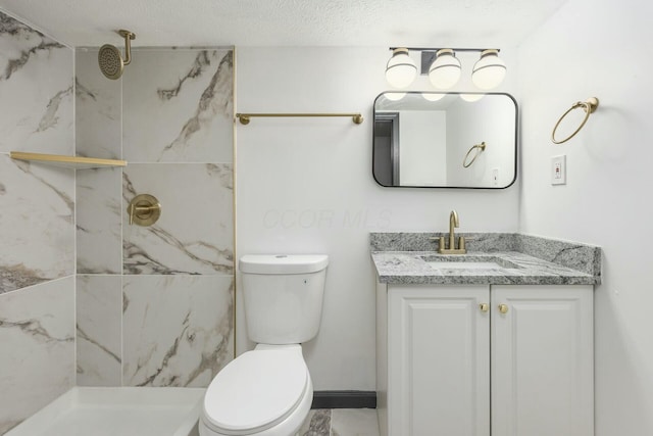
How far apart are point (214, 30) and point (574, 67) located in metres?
1.57

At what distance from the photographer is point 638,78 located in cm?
98

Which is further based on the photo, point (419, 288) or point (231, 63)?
point (231, 63)

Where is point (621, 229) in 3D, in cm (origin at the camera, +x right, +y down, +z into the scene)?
(98, 4, 104)

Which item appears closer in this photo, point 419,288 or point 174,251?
point 419,288

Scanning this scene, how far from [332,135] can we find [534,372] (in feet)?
4.41

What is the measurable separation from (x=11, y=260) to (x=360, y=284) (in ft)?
5.22

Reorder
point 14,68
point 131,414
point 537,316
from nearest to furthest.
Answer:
point 537,316 → point 14,68 → point 131,414

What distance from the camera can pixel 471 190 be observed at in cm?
168

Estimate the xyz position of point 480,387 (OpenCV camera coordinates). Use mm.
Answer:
(566, 624, 1162)

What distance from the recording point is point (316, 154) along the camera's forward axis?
1.68 metres

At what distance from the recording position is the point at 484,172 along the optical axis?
1.64 m

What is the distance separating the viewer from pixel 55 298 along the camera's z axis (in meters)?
1.57

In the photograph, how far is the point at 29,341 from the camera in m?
1.44

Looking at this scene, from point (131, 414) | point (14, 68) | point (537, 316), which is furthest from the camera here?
point (131, 414)

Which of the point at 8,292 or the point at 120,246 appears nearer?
the point at 8,292

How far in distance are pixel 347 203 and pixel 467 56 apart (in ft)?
3.26

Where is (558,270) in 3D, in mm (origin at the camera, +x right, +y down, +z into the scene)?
(912, 204, 1239)

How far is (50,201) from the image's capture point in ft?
5.06

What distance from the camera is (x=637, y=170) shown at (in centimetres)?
99

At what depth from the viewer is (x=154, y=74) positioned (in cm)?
166

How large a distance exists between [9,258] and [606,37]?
2.48 metres

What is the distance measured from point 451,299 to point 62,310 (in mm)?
1870
